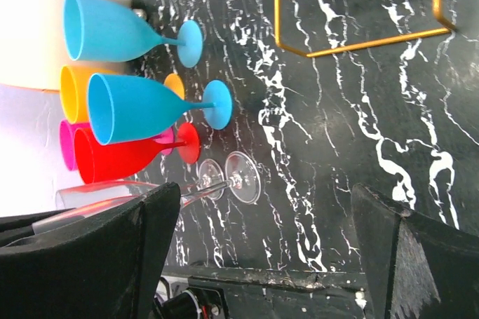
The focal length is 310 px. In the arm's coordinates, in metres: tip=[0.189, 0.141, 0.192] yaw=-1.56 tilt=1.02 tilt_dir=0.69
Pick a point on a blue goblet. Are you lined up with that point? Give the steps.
Blue goblet: at (109, 35)
Where the gripper would land, going straight down: (411, 152)
Error right in the picture ~ -0.320 m
Error up in the picture ~ 0.131 m
Picture right, in the arm's axes = (cos(yaw), sin(yaw)) = (cos(-1.56), sin(-1.56)) = (0.011, -1.000)
Picture up, in the arm's axes = (-sin(yaw), cos(yaw)) = (1.000, 0.011)
Move = error right * picture right + error up * picture up = -0.320 * (0.011, -1.000) + 0.131 * (1.000, 0.011) = (0.127, 0.321) m
Target = tip + move = (0.189, 0.141) + (0.127, 0.321) = (0.316, 0.462) m
Length of the move = sqrt(0.127**2 + 0.321**2) = 0.345 m
Lined up (within 0.02 m)? 0.345 >= 0.02, so no
